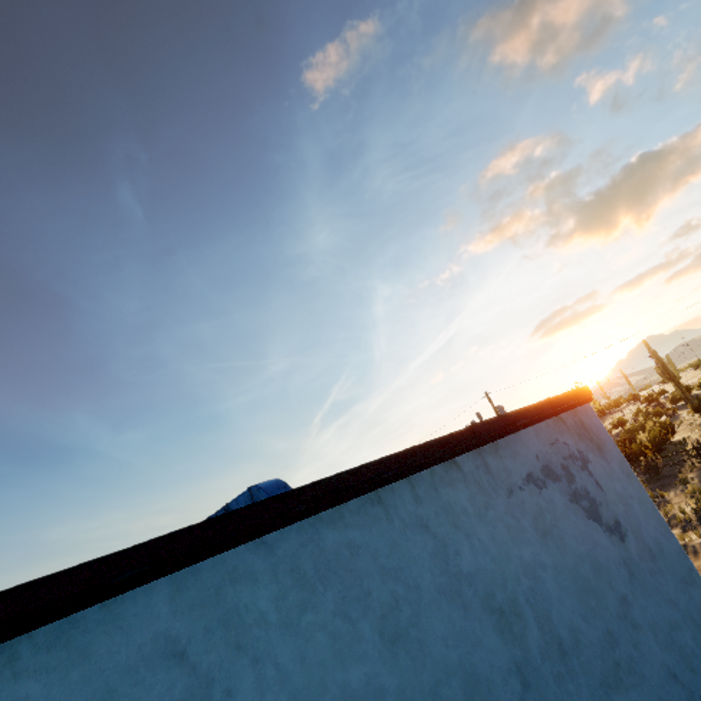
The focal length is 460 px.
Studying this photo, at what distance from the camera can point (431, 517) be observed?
4.81 meters

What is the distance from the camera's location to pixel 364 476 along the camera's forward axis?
14.7 ft

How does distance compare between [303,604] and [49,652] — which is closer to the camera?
[49,652]

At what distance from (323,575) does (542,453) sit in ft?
12.2

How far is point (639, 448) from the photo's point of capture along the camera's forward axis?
32.6 metres

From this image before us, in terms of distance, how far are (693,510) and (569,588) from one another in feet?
54.2

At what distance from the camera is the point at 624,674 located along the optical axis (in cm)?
519

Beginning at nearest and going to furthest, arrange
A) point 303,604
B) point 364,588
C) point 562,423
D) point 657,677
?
point 303,604, point 364,588, point 657,677, point 562,423

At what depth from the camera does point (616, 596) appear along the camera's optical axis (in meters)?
5.74

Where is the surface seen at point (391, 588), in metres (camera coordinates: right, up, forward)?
(0.34, -2.09, 4.18)

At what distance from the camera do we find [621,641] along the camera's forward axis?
17.8ft

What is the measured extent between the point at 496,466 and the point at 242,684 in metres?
3.66

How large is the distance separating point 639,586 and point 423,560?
3.37m

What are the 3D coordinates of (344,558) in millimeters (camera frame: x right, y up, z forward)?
(-77, -1797, 4064)

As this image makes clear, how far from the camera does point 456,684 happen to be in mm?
4079

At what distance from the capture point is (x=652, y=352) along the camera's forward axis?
185 ft

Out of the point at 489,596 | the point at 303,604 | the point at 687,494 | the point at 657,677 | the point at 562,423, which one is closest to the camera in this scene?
the point at 303,604

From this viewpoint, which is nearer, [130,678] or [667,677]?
[130,678]

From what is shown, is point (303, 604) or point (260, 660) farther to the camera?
point (303, 604)

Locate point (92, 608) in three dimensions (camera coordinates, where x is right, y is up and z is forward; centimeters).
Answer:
(-168, -167, 292)

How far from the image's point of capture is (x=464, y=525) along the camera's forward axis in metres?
5.00

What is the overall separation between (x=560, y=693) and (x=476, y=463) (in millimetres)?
2177

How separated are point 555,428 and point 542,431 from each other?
33 centimetres
